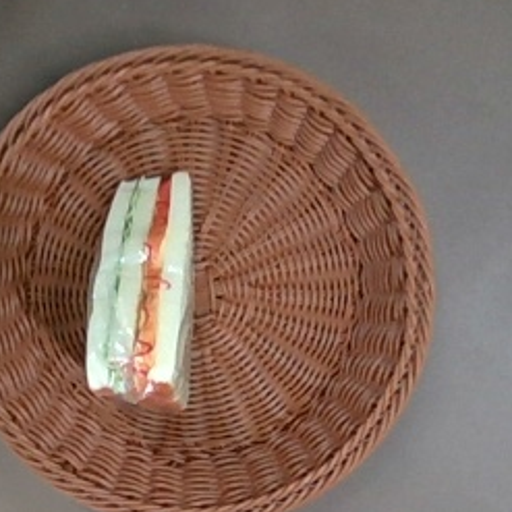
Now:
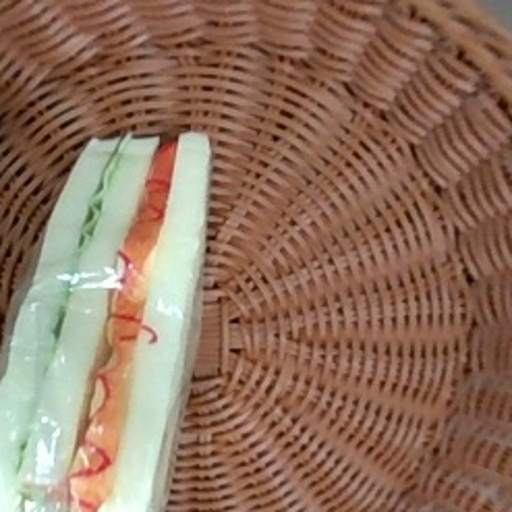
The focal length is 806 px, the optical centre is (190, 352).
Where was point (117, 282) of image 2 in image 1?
[145, 259]
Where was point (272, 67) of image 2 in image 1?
[222, 128]
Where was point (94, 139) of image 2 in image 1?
[123, 181]
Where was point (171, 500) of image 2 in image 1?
[191, 393]
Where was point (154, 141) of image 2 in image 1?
[158, 179]
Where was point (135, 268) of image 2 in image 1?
[155, 250]
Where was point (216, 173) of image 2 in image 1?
[196, 193]
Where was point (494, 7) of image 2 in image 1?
[350, 77]
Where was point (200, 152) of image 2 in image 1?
[184, 183]
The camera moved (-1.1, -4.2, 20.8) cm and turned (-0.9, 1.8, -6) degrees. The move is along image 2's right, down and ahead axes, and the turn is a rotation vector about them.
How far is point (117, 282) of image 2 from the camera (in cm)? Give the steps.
Match in image 1: (145, 259)
Lens distortion: small
With the camera's turn undone = (145, 259) rotated by (0.9, -1.8, 6) degrees = (130, 240)
Disparity in y = 240 − 282 = -42 px
Pixels from centre = 240 − 352 = -112 px
Depth = (focal length × move down − pixels from centre × move ahead) ÷ disparity = (806 × (-4.2) − (-112) × 20.8) ÷ (-42) = (-3385.2 − (-2329.6)) ÷ (-42) = -1055.6 ÷ (-42) = 25.1 cm
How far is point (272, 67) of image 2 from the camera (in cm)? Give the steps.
Match in image 1: (222, 128)
Lens distortion: small
With the camera's turn undone = (222, 128) rotated by (0.9, -1.8, 6) degrees = (221, 118)
Disparity in x = 221 − 272 = -51 px
Pixels from centre = 221 − 190 = 31 px
Depth = (focal length × move right − pixels from centre × move ahead) ÷ disparity = (806 × (-1.1) − 31 × 20.8) ÷ (-51) = (-886.6 − 644.8) ÷ (-51) = -1531.4 ÷ (-51) = 30.0 cm
